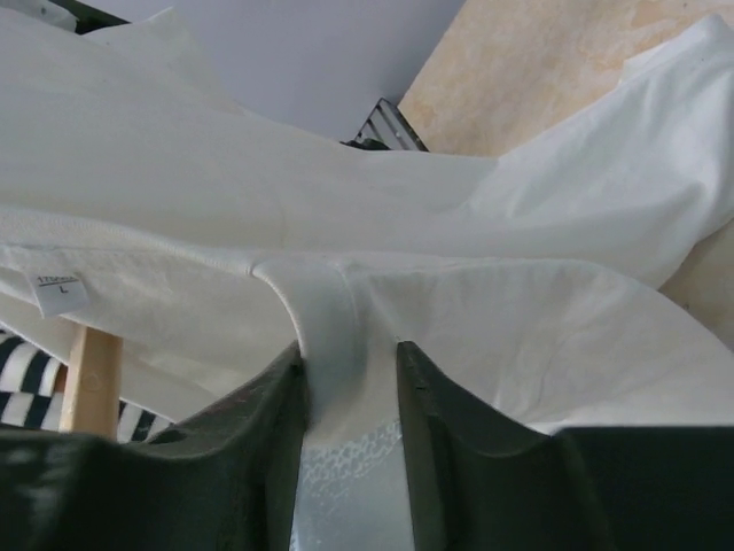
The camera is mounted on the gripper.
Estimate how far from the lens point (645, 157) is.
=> It's about 324 mm away.
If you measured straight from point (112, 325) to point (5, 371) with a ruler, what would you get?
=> I get 1123 mm.
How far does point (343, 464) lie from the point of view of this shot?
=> It's about 593 mm away.
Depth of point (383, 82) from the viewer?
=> Point (383, 82) sits about 779 mm away.
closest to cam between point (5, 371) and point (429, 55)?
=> I'd say point (429, 55).
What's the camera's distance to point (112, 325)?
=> I'd say 160 mm.
